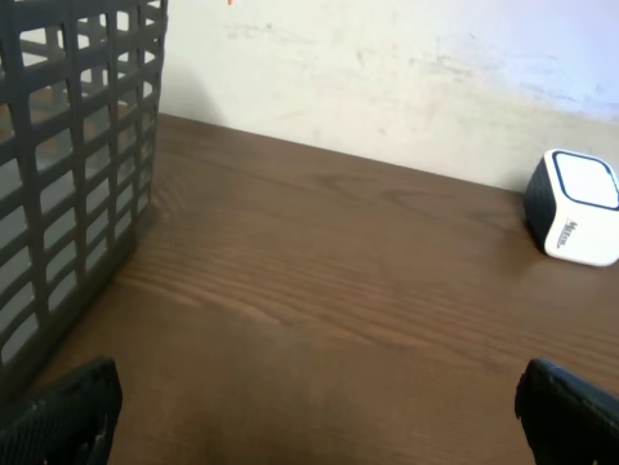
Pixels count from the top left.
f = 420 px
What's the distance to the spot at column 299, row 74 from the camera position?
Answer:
That's 56.1 cm.
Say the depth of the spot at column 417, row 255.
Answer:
Close to 42.8 cm.
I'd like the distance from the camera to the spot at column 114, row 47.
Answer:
22.1 cm or so.
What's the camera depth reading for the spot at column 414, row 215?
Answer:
Roughly 49.5 cm from the viewpoint.
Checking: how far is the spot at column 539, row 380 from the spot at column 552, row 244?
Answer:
Somewhere around 43.3 cm.
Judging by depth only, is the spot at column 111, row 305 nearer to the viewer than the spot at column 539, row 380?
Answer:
no
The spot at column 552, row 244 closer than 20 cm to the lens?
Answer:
no
